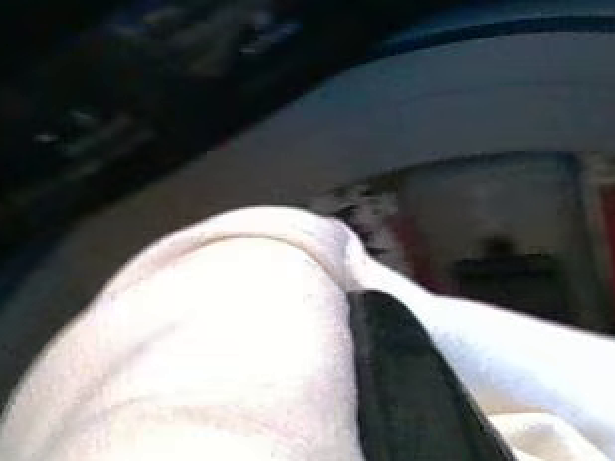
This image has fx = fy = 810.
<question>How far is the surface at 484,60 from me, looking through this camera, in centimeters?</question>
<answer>44.0</answer>
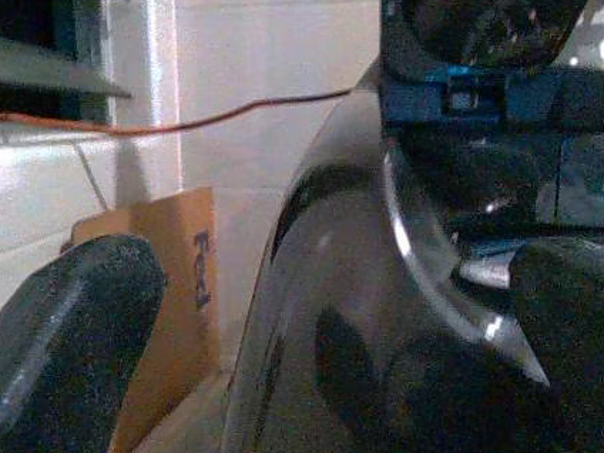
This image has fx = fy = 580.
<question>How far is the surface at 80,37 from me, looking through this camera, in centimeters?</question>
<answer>88.0</answer>
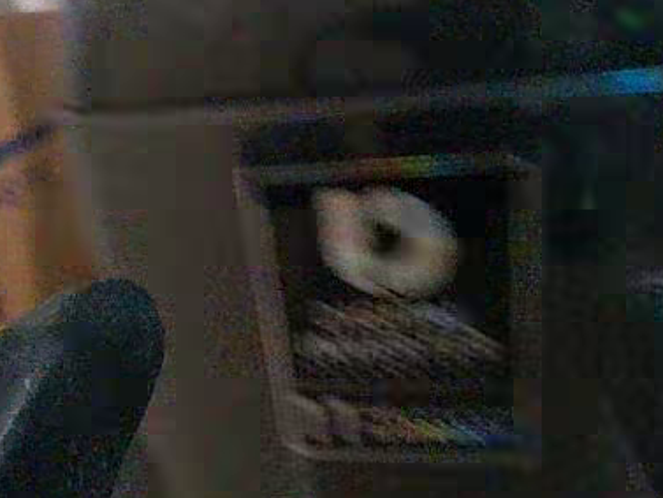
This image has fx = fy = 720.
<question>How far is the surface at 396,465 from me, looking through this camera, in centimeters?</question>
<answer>15.9</answer>
